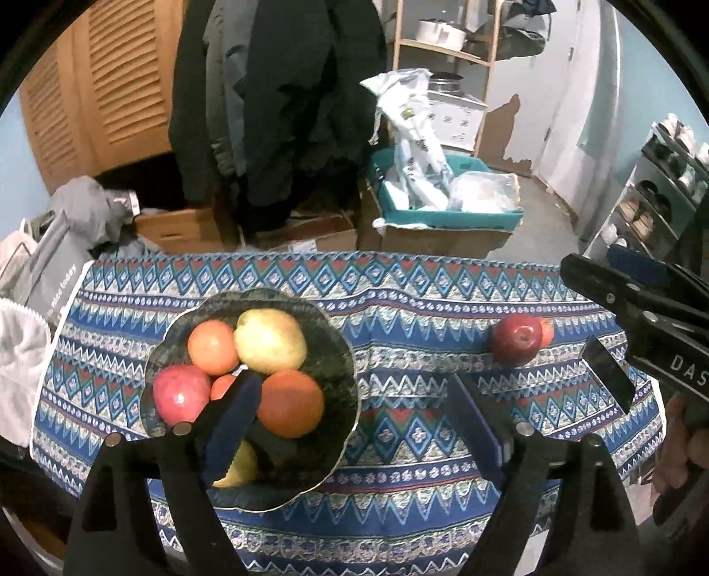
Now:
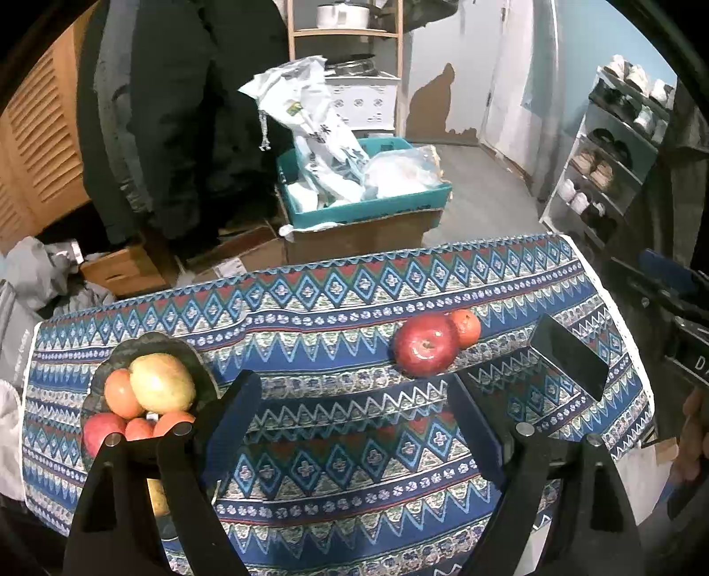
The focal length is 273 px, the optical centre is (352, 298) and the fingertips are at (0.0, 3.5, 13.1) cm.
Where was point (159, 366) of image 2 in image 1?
[279, 322]
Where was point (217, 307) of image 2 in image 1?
[330, 277]
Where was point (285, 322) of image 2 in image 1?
[404, 302]
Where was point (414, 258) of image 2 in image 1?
[504, 268]
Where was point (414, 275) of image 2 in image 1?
[503, 283]
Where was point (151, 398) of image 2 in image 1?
[262, 354]
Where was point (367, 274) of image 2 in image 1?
[468, 274]
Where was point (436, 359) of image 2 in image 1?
[528, 350]
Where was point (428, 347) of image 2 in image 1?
[524, 339]
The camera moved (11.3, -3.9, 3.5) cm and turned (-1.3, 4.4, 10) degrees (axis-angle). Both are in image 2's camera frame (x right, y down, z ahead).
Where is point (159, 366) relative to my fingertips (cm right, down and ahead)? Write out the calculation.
Same point in image 1: (279, 322)
Lens distortion: too large to triangulate
Depth ~ 22.7 cm
Right of the camera ~ -20.2 cm
Down from the camera ~ 7.1 cm
From the fingertips = (right, down, depth) - fingertips = (-20.2, 7.1, 22.7) - (0.0, 3.5, 13.1) = (-20.2, 3.6, 9.6) cm
If I closed now, would that point be between the fingertips? no
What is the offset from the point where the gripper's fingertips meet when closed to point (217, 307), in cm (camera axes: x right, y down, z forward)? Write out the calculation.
Same point in image 1: (330, 277)
Lens distortion: too large to triangulate
Depth ~ 32.4 cm
Right of the camera ~ -17.5 cm
Down from the camera ~ 1.1 cm
From the fingertips = (right, down, depth) - fingertips = (-17.5, 1.1, 32.4) - (0.0, 3.5, 13.1) = (-17.5, -2.4, 19.3) cm
If I closed now, would that point be between the fingertips? no
